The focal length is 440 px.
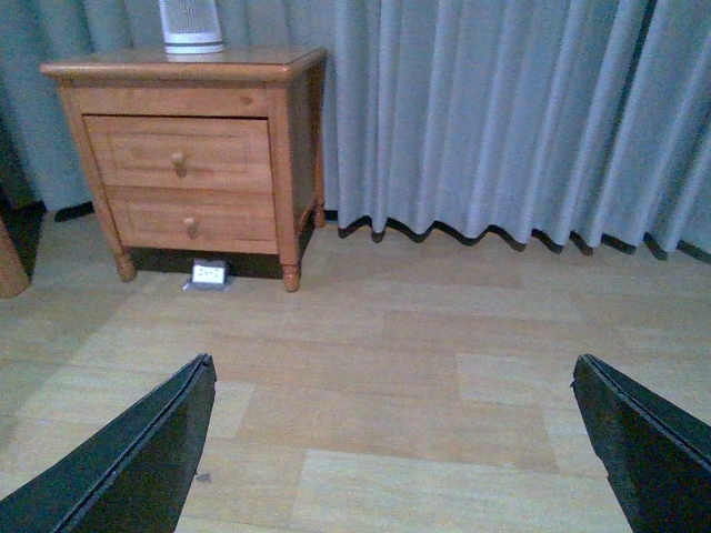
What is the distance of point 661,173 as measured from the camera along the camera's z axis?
107.0 cm

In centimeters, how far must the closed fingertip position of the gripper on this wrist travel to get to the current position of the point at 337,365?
78.7

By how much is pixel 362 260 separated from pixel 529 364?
20.40 inches

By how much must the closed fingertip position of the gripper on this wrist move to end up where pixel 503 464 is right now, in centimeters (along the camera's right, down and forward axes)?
(22.2, 27.7, 58.2)

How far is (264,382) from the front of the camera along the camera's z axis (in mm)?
827

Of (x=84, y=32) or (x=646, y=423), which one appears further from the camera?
(x=84, y=32)

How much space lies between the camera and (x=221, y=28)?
1.000 metres

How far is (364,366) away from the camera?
867 millimetres

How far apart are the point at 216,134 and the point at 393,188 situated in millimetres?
521

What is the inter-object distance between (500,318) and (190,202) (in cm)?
72.5

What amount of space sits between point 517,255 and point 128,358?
1.001m

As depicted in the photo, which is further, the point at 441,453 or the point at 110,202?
the point at 110,202

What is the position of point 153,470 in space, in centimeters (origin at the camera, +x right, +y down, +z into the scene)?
(-3.5, 3.4, 7.6)

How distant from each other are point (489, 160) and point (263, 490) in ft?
2.986

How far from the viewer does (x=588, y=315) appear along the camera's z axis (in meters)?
1.012

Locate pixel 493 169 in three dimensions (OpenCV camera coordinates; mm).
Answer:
(362, -269, 1157)

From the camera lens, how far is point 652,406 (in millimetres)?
80

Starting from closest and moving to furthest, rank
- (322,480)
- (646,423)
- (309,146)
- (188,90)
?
(646,423)
(322,480)
(188,90)
(309,146)

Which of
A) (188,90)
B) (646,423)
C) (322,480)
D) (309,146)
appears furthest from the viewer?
(309,146)

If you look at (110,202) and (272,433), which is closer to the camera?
(272,433)

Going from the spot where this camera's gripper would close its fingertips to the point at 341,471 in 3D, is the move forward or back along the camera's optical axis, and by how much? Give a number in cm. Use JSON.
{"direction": "forward", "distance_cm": 57.1}

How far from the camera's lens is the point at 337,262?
1.208 m

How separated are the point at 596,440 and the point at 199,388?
0.084 meters

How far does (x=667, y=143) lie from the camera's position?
1.030 meters

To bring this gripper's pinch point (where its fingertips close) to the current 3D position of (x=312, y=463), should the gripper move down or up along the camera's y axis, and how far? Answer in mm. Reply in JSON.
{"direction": "down", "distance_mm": 274}

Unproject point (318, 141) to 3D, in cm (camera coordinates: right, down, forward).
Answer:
(-9.7, -33.7, 114.2)

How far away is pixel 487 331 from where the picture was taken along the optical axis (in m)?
0.964
